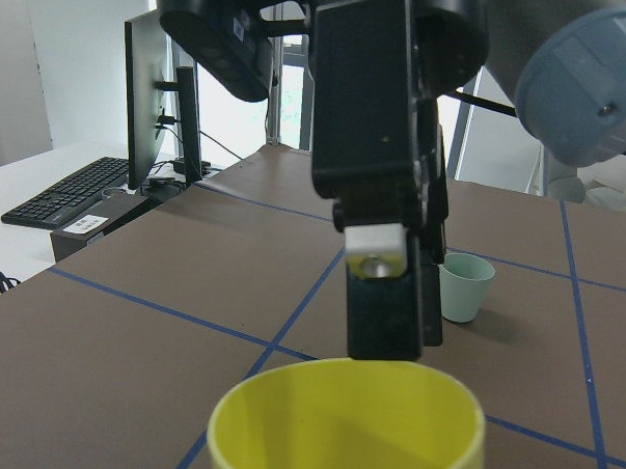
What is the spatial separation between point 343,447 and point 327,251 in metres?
0.721

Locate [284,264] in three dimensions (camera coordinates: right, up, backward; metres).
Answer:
(-0.048, -0.051, -0.830)

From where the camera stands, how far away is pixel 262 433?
0.484 feet

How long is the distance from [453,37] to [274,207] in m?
0.861

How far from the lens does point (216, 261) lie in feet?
2.692

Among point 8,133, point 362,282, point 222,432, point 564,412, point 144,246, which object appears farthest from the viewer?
point 8,133

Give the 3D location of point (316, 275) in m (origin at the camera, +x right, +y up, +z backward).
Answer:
(0.005, -0.069, -0.803)

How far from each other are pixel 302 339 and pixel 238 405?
1.709 feet

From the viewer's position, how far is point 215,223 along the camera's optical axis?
3.098 ft

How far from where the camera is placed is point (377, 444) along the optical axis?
0.157 m

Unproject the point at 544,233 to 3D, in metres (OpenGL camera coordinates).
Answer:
(0.486, 0.001, -1.013)

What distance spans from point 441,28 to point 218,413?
15.3cm

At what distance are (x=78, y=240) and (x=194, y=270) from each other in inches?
11.02

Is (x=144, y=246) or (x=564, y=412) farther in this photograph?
(x=144, y=246)

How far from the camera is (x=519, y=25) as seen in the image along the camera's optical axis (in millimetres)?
249

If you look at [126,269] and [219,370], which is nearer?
[219,370]

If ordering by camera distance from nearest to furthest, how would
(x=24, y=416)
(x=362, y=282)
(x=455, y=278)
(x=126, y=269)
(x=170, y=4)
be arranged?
1. (x=362, y=282)
2. (x=170, y=4)
3. (x=24, y=416)
4. (x=455, y=278)
5. (x=126, y=269)

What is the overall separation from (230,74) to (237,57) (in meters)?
0.013

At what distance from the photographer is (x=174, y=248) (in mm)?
848

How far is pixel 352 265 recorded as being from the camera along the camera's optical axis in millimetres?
153

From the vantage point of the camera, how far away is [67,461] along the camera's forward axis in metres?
0.469

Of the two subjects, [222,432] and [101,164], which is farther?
[101,164]

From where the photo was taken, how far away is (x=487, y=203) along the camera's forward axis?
113.2cm
